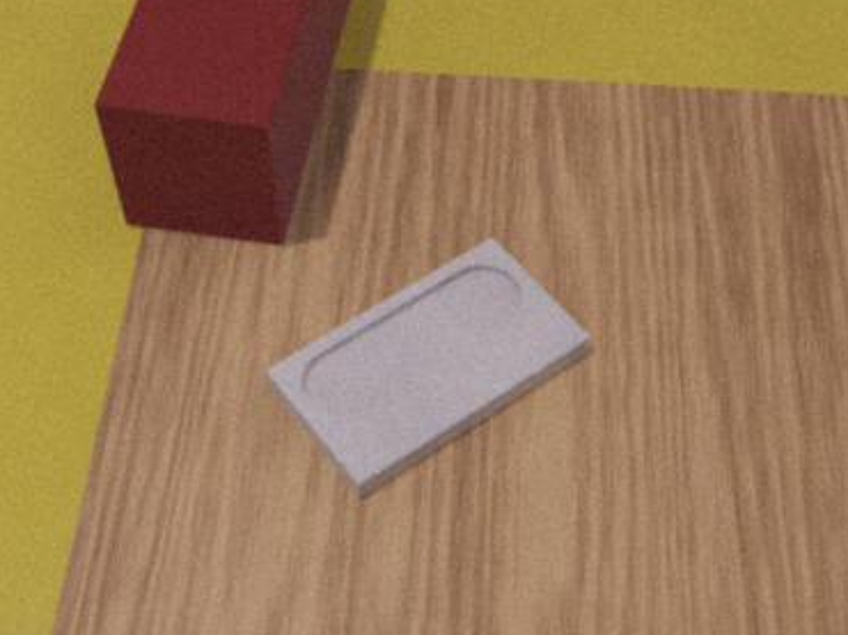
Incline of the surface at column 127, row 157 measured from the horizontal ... 90 degrees
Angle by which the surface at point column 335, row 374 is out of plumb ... 90 degrees
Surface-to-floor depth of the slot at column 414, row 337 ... 0.004 m
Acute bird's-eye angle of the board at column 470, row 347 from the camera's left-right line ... 37 degrees
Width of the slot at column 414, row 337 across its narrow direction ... 0.030 m
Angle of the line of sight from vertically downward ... 36 degrees
